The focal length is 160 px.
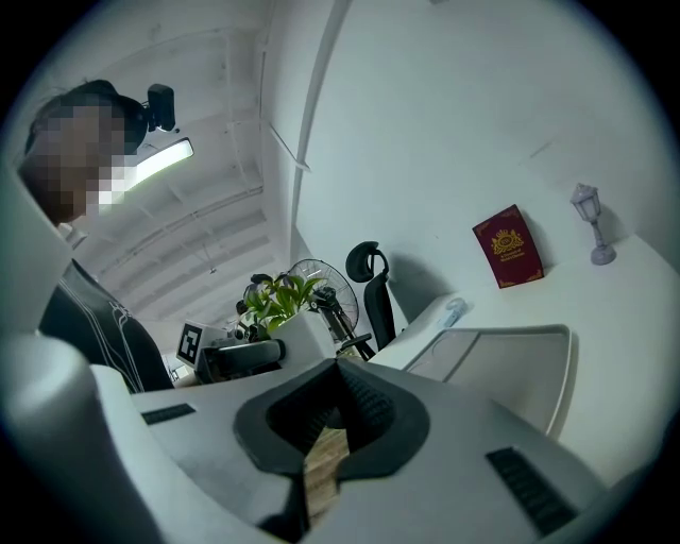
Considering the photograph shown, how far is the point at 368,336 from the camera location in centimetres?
104.6

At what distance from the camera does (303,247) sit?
2.536 meters

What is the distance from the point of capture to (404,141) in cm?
49.5

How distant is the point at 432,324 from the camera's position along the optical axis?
0.497 metres

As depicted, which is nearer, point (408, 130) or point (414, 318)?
point (408, 130)

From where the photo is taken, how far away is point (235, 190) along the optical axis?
2.179 meters

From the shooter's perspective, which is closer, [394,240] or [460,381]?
[460,381]

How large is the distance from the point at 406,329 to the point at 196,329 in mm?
642

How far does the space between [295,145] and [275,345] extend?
1.415 metres

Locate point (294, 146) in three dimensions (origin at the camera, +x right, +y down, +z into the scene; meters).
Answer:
(-0.364, -1.009, 1.053)

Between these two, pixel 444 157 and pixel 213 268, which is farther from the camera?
pixel 213 268

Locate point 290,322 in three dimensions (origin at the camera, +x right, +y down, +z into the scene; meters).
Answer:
(-0.057, 0.057, 0.175)

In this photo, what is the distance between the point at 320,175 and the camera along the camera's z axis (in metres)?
1.073

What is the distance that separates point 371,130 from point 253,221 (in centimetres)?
341.6

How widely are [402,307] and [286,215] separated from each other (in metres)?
1.839

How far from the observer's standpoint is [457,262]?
55.6 cm

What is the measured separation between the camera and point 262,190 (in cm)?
251.9
